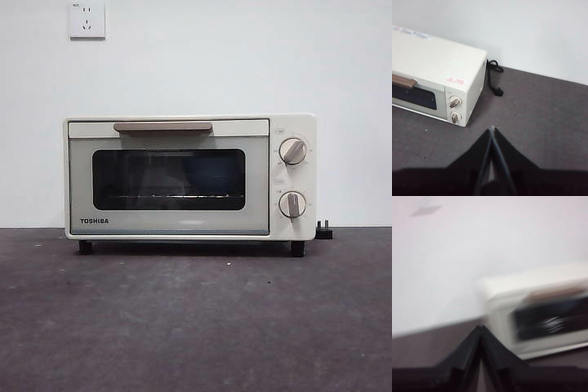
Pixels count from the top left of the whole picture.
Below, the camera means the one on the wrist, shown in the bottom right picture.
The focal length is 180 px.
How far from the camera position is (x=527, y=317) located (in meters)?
0.436

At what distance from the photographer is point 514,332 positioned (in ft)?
1.443

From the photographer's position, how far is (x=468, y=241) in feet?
2.343

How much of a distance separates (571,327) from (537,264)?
39.8cm

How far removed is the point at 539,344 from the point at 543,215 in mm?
545

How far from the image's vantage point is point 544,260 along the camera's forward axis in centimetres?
81.1

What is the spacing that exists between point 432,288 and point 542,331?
45.6 centimetres

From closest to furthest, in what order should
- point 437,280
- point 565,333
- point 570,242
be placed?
point 565,333 → point 437,280 → point 570,242

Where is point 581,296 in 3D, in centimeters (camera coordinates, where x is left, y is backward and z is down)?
(-21.3, -44.6, 0.5)

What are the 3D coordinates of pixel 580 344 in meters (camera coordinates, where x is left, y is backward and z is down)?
(-0.230, -0.486, 0.129)

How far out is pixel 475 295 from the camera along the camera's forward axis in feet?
2.532

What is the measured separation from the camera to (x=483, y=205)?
2.293 feet

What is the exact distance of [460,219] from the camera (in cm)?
68.9

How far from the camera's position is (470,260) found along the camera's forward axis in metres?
0.733

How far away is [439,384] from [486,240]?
71.9 cm

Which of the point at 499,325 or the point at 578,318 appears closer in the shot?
the point at 499,325

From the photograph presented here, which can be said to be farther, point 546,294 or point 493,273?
point 493,273
